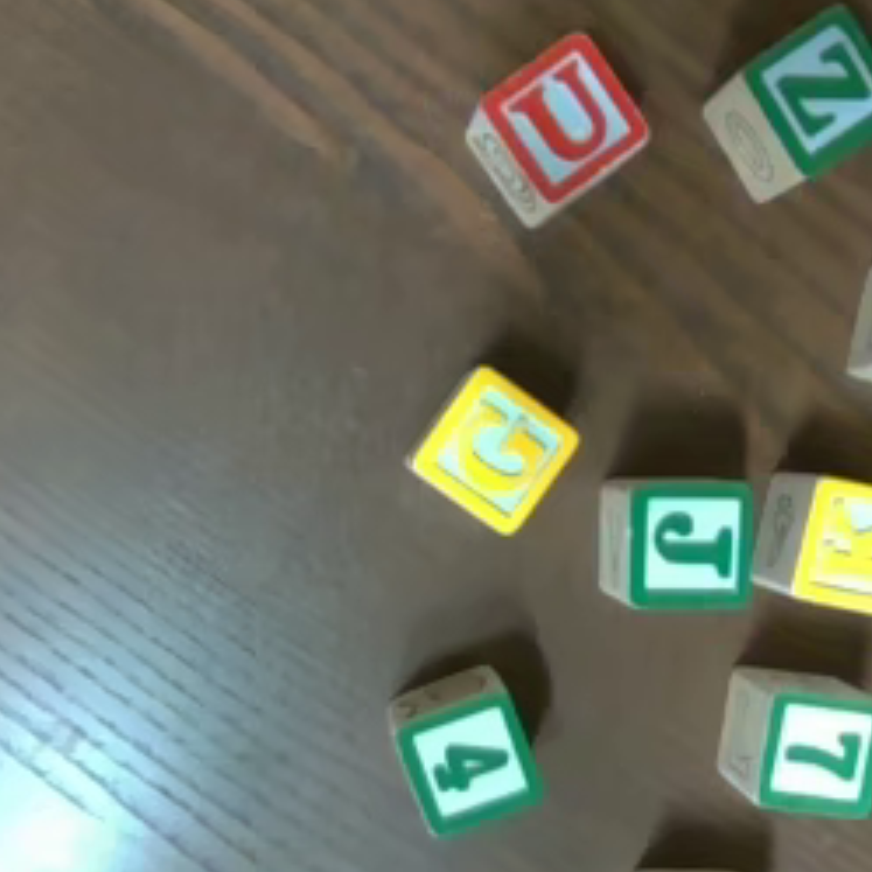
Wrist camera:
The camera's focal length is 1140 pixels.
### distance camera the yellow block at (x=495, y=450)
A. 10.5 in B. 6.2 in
A.

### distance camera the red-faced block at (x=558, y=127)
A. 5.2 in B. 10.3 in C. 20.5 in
B.

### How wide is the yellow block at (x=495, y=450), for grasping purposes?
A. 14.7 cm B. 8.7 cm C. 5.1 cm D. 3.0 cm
D.

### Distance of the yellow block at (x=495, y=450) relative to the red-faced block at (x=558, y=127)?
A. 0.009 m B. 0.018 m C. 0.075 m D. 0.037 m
C.

